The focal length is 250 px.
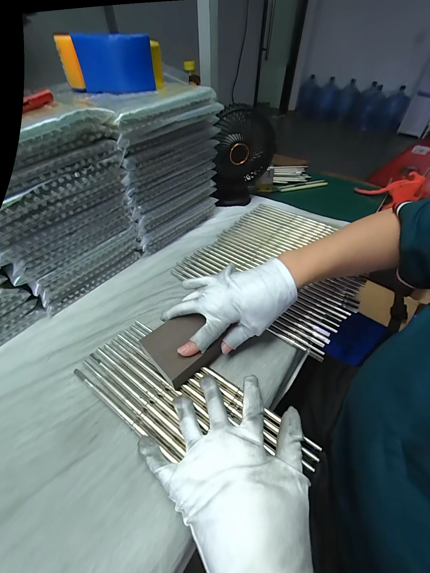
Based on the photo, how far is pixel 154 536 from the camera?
7.98 inches

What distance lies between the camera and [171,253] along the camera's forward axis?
1.515 feet

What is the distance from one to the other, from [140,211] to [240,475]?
0.365 meters

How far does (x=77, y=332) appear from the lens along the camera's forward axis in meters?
0.345

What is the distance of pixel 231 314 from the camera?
0.902 feet

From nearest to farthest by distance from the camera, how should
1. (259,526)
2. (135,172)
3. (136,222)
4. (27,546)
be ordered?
(259,526)
(27,546)
(135,172)
(136,222)

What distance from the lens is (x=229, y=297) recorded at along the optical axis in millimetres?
279

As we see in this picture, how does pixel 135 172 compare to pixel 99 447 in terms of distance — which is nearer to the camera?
pixel 99 447

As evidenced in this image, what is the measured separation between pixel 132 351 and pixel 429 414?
298 millimetres

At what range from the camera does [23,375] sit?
30.4 cm

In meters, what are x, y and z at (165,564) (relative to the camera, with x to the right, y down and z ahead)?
(-0.039, 0.217, 0.193)

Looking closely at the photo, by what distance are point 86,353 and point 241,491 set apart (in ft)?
0.782

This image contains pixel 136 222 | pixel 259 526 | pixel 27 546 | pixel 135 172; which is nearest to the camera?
pixel 259 526

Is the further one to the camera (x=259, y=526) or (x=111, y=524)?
(x=111, y=524)

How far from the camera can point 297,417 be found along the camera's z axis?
0.771ft

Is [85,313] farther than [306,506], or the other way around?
[85,313]

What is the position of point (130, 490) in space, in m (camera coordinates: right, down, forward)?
(-0.076, 0.186, 0.224)

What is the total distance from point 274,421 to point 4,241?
36.3cm

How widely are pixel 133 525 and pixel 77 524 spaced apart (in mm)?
47

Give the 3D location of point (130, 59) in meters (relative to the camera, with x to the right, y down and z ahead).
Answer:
(-0.118, -0.317, 0.345)

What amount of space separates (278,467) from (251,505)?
37mm

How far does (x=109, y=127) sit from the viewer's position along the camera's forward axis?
0.311 metres

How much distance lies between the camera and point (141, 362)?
0.306 m
